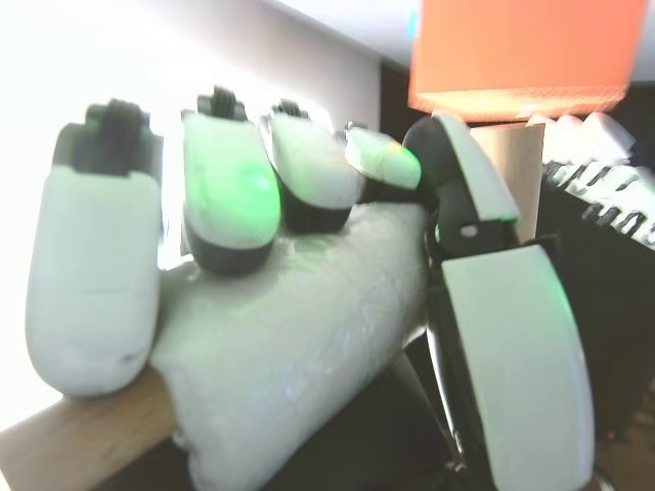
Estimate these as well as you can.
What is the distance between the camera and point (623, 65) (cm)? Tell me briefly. The distance between the lens and point (623, 65) is 11.8 cm.
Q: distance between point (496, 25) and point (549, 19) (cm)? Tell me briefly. In the real scene, point (496, 25) and point (549, 19) are separated by 2.0 cm, point to point.
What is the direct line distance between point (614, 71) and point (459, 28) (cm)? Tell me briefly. The straight-line distance between point (614, 71) and point (459, 28) is 6.6 cm.
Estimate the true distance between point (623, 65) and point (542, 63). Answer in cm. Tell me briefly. The distance separating point (623, 65) and point (542, 63) is roughly 2.9 cm.
